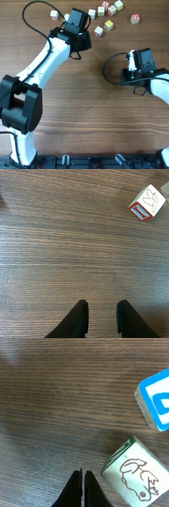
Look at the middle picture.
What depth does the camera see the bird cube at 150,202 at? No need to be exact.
18 centimetres

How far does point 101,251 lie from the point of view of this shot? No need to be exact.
20 centimetres

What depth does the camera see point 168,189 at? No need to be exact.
20 centimetres

